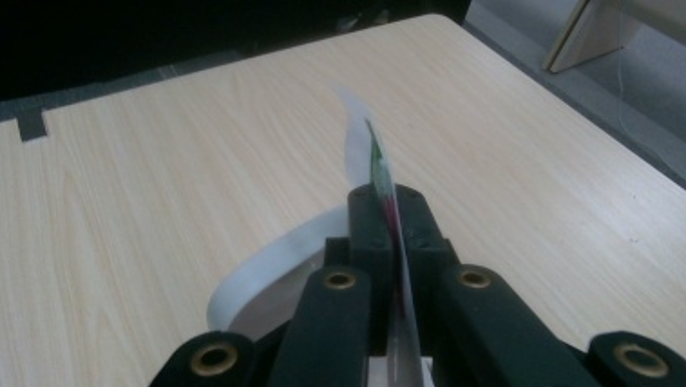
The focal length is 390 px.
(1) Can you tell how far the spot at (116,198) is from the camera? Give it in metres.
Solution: 0.337 m.
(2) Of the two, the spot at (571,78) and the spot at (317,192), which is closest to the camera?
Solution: The spot at (317,192).
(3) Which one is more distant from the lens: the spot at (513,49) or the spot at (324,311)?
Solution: The spot at (513,49).
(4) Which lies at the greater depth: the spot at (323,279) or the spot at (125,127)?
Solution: The spot at (125,127).
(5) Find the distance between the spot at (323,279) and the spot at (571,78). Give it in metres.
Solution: 1.889 m.
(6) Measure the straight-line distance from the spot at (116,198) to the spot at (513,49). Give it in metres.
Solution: 1.816 m.
